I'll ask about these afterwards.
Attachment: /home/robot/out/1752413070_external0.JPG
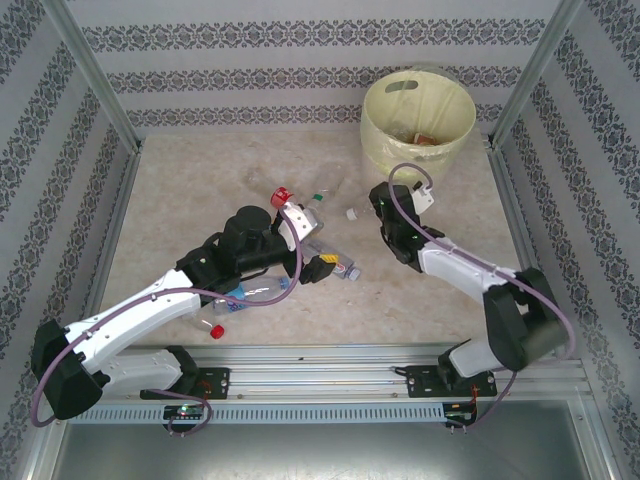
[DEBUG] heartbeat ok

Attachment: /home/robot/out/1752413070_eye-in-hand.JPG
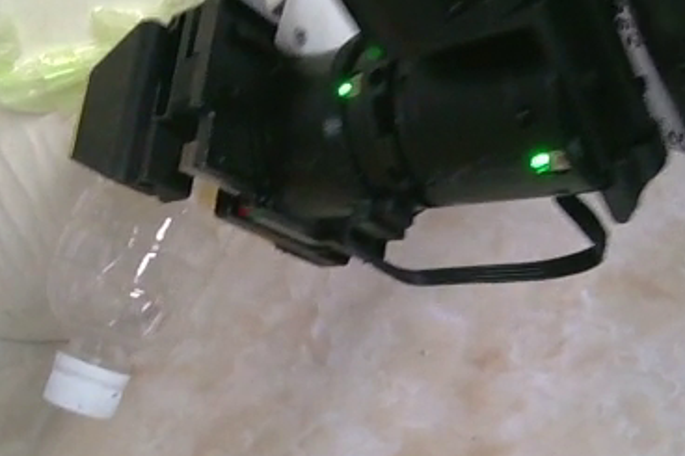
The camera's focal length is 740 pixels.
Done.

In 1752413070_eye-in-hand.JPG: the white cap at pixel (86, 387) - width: 2.2cm.
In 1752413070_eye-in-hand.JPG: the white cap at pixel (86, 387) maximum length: 3.1cm.
